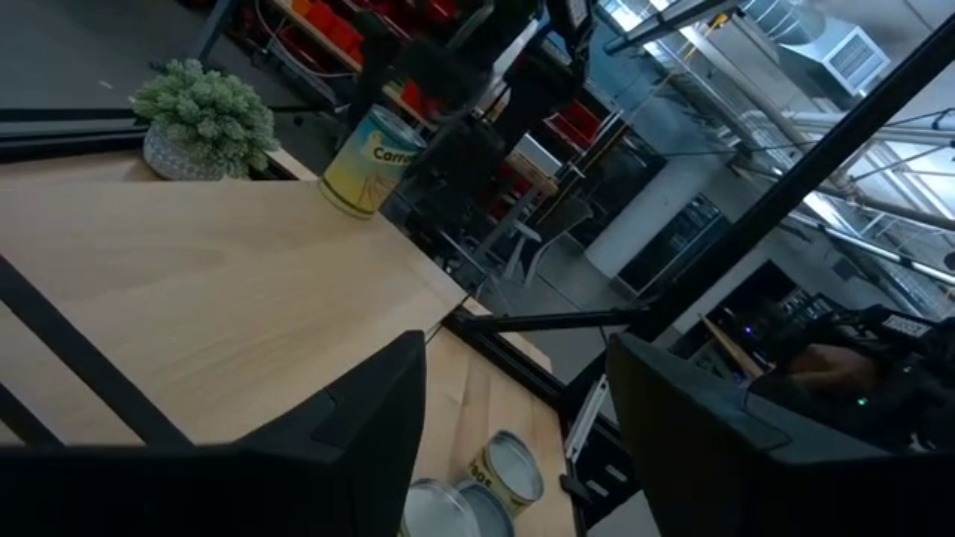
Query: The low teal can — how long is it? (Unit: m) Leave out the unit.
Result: 0.108
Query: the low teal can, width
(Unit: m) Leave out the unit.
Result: 0.064
